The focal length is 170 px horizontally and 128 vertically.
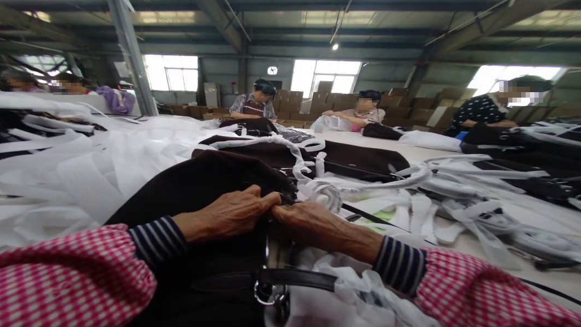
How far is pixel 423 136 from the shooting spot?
135.0 centimetres

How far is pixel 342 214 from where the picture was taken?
39.5 cm

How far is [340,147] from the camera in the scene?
0.698 meters

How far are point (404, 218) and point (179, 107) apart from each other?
760.5 cm

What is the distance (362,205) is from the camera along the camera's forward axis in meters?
0.445

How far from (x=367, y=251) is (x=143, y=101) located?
5.408 feet

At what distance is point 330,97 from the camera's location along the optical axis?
4887mm

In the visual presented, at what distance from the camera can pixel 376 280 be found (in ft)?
0.518

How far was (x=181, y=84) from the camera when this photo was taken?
598.3cm

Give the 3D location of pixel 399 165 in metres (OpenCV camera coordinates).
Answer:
(0.348, 0.009, 0.610)

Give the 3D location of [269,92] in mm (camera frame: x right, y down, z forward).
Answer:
(-189, -845, 1514)

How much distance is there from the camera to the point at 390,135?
1.406m

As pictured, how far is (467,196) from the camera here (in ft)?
1.482

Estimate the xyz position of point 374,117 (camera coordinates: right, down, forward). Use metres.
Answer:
(0.764, -0.564, 1.694)
